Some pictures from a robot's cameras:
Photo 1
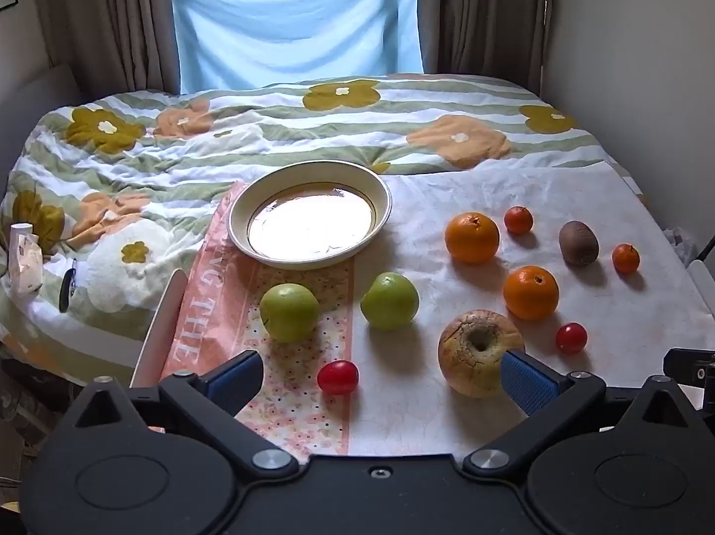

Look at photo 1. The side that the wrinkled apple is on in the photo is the right.
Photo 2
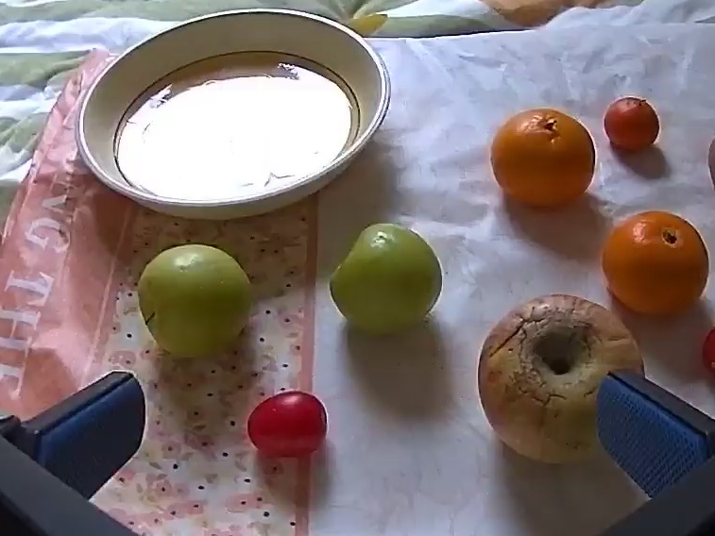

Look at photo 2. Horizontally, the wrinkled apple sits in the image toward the right.
